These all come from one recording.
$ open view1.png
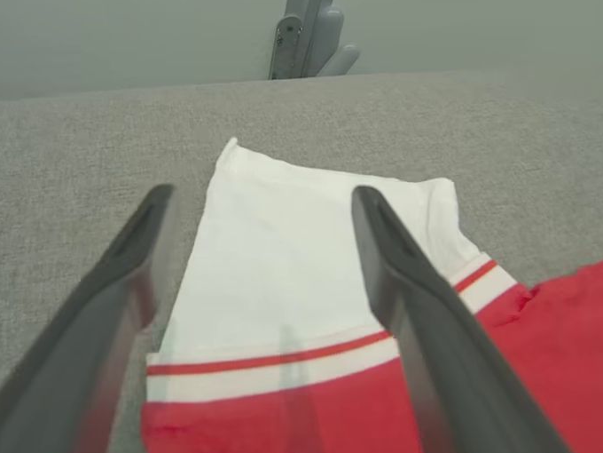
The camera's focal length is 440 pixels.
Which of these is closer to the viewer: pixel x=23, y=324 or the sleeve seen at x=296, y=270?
Pixel x=23, y=324 is nearer.
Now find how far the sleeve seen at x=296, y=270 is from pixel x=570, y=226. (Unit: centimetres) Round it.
Around 15 cm, point to point.
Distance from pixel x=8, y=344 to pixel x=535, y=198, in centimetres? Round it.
About 26 cm apart.
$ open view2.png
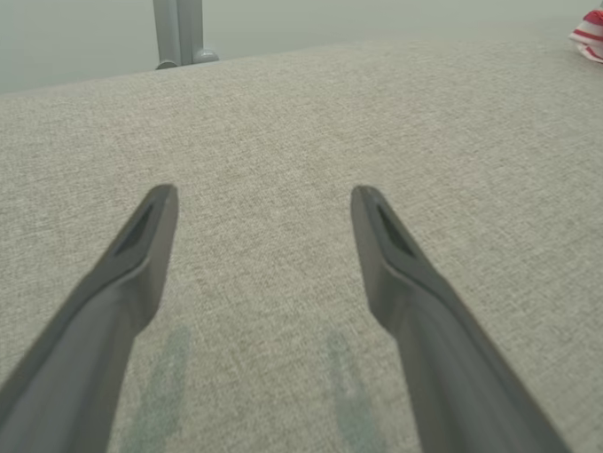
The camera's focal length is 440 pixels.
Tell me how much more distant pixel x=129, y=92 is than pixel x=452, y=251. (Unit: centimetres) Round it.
Depth difference is 6 cm.
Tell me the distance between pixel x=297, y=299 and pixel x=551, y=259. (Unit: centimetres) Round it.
Estimated: 10 cm.
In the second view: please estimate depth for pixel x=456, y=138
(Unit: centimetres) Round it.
The depth is 23 cm.
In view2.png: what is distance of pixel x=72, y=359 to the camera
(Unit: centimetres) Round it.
About 7 cm.
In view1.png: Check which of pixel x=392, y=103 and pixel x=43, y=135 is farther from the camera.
Pixel x=392, y=103 is further away.
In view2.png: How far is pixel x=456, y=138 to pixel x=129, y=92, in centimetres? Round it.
About 18 cm.
